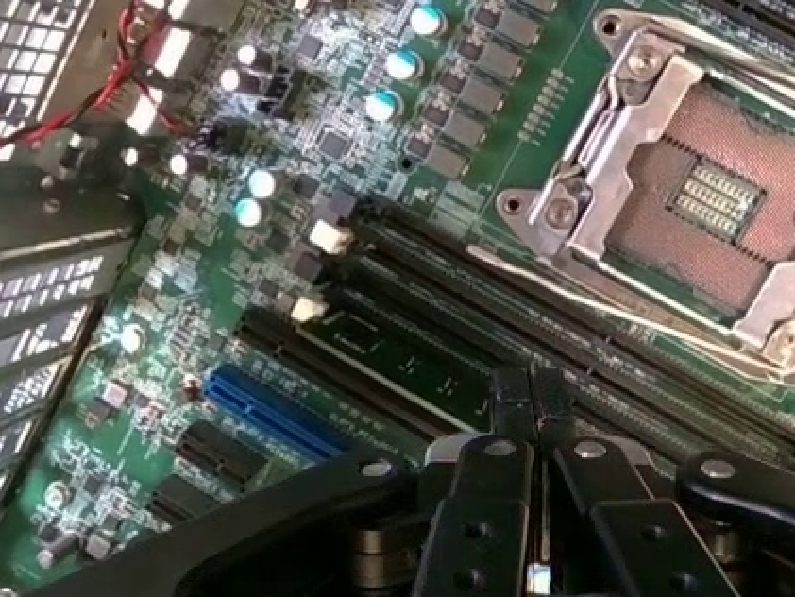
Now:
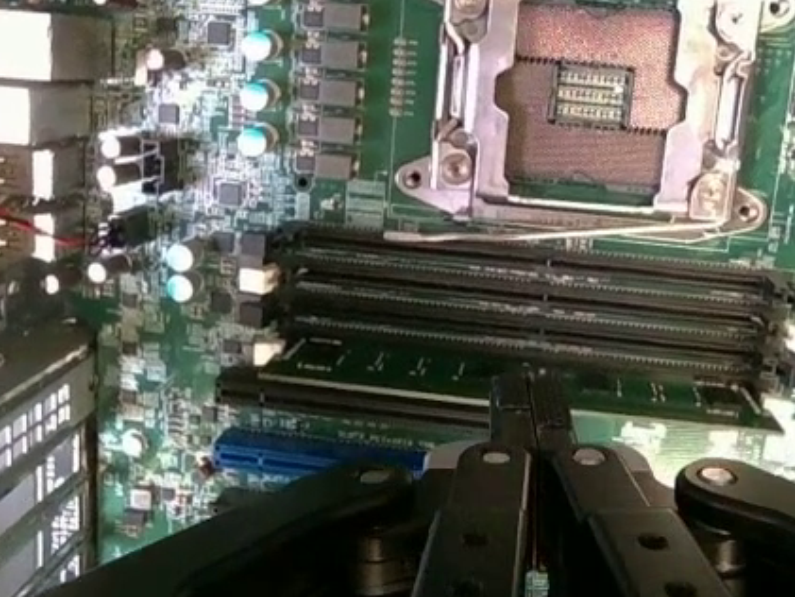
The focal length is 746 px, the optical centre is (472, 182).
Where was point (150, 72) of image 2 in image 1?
[312, 1]
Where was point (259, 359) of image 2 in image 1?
[299, 313]
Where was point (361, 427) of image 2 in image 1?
[354, 418]
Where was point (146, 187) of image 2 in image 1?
[261, 105]
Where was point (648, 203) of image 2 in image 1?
[727, 324]
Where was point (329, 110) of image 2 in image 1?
[462, 107]
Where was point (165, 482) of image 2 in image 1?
[144, 388]
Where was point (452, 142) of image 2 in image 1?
[567, 187]
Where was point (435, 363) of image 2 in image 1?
[461, 388]
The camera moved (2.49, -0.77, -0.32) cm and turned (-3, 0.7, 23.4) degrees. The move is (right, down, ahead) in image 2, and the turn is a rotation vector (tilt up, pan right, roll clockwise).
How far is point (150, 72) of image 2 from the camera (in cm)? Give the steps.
In image 1: (312, 1)
Lens distortion: small
Corrected for the turn = (312, 1) rotated by (3, -0.7, -23.4) degrees = (233, 42)
Parallax in x = 233 − 150 = 83 px
Pixels from centre = 233 − 472 = -239 px
Depth = (focal length × move right − pixels from centre × move ahead) / parallax = (746 × 2.49 − (-239) × (-0.32)) / 83 = (1857.54 − 76.48) / 83 = 1781.06 / 83 = 21.5 cm
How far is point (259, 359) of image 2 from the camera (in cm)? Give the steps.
In image 1: (299, 313)
Lens distortion: small
Corrected for the turn = (299, 313) rotated by (3, -0.7, -23.4) degrees = (349, 333)
Parallax in x = 349 − 259 = 90 px
Pixels from centre = 349 − 472 = -123 px
Depth = (focal length × move right − pixels from centre × move ahead) / parallax = (746 × 2.49 − (-123) × (-0.32)) / 90 = (1857.54 − 39.36) / 90 = 1818.18 / 90 = 20.2 cm
